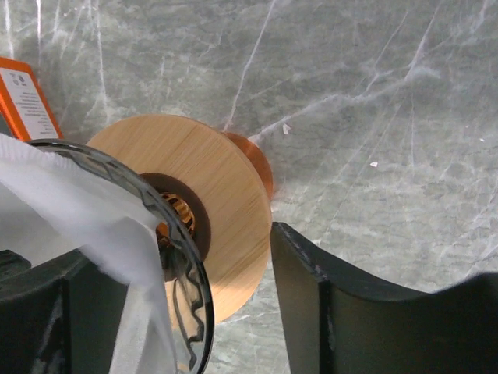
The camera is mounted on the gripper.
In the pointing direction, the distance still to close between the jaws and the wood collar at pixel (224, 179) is 2.7 cm.
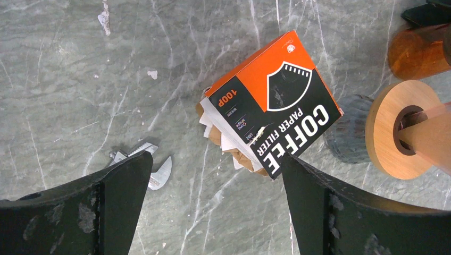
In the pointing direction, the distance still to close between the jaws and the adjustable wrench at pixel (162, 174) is 5.2 cm.
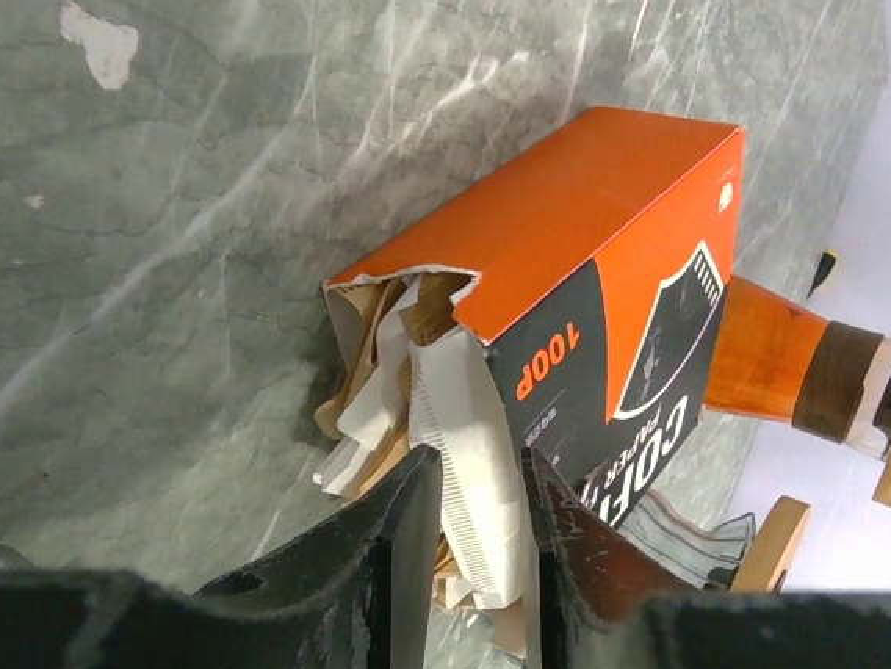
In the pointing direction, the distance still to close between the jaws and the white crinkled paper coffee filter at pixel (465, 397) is 0.9 cm.
